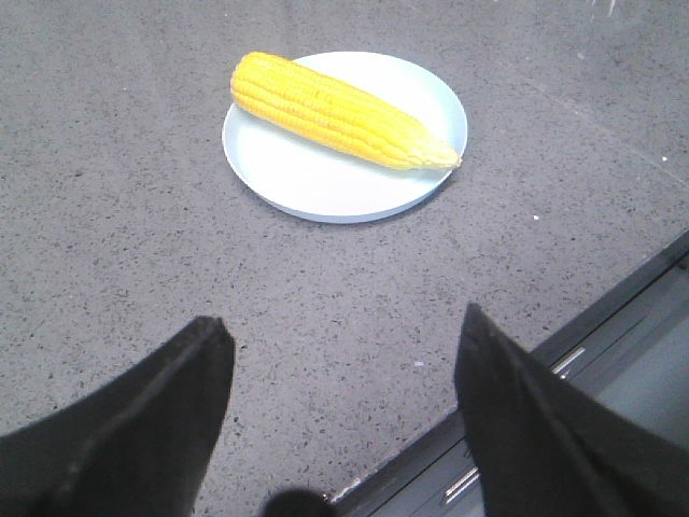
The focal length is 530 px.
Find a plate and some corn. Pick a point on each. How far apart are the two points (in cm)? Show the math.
Plate: at (319, 183), depth ~ 38.1 cm
Corn: at (309, 102), depth ~ 37.1 cm
Gap across the image ~ 5.6 cm
Depth gap = 38.1 - 37.1 = 1.0 cm
Distance = sqrt(gap across the image**2 + depth gap**2) = sqrt(5.6**2 + 1.0**2) = 5.7 cm
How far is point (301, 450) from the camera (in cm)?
27.2
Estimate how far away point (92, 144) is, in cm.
42.0
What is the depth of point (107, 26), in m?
0.527
